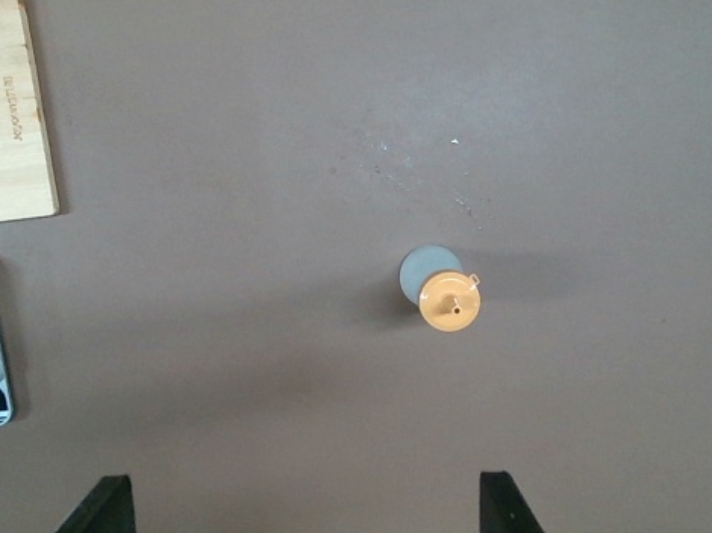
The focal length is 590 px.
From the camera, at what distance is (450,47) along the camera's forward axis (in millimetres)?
640

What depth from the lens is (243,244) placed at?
26.42 inches

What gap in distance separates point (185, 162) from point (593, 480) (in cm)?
60.6

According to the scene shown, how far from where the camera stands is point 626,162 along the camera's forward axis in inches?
25.68

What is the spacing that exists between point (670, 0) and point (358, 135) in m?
0.364

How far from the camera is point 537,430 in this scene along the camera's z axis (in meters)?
0.693

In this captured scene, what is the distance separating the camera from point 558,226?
2.174 feet

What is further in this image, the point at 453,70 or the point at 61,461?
the point at 61,461

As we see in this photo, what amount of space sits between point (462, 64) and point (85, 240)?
0.472m

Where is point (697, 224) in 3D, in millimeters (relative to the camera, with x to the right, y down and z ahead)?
(383, -47, 659)

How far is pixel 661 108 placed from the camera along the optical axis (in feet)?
2.112

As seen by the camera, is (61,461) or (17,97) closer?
(17,97)

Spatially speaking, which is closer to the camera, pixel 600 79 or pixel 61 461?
pixel 600 79

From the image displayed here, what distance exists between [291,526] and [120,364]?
0.938 feet

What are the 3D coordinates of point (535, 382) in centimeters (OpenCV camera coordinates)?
(20.9, 13.5, 68.6)

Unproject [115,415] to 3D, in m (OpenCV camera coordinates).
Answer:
(-0.290, 0.180, 0.699)

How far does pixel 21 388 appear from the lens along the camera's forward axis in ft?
2.286

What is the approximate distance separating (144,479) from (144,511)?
4.2 centimetres

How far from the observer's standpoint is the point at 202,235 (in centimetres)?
67.0

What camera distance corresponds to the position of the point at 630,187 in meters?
0.656

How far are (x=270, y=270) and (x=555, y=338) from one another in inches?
13.29
